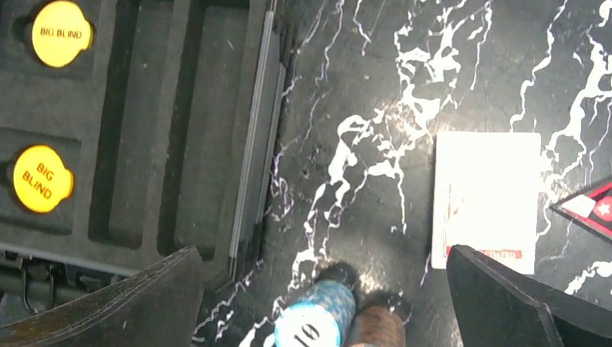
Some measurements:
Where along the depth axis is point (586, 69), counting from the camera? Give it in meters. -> It's roughly 0.281m from the lens.
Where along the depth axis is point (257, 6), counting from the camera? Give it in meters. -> It's roughly 0.279m from the lens.
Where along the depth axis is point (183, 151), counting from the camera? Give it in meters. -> It's roughly 0.307m from the lens.
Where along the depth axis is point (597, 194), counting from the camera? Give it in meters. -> It's roughly 0.270m from the lens.
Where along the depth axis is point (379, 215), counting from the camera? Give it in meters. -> It's roughly 0.309m from the lens.
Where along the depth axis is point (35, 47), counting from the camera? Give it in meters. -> It's roughly 0.333m from the lens.
